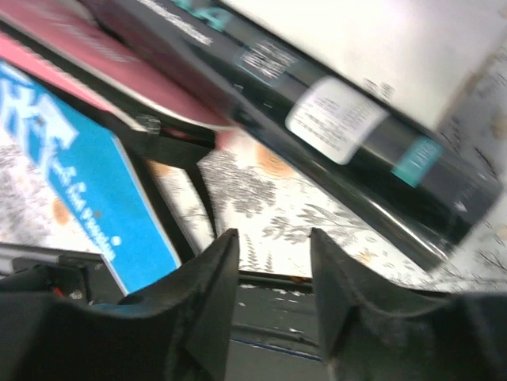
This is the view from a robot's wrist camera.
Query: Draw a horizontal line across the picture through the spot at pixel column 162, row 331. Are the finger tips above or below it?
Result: above
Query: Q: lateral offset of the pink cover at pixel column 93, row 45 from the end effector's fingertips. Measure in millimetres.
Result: left by 130
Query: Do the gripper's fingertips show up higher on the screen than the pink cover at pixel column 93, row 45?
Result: no
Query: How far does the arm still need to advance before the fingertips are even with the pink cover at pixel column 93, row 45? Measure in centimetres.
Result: 15.6
